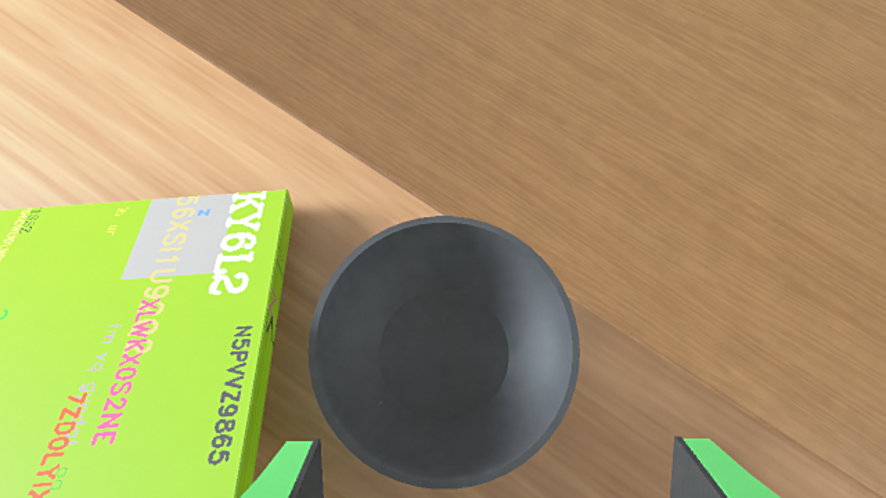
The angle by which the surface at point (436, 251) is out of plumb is 38°.
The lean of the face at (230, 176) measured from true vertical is 90°.
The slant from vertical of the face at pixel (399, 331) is 90°.
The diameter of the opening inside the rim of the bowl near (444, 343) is 8cm.
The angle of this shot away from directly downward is 16°.
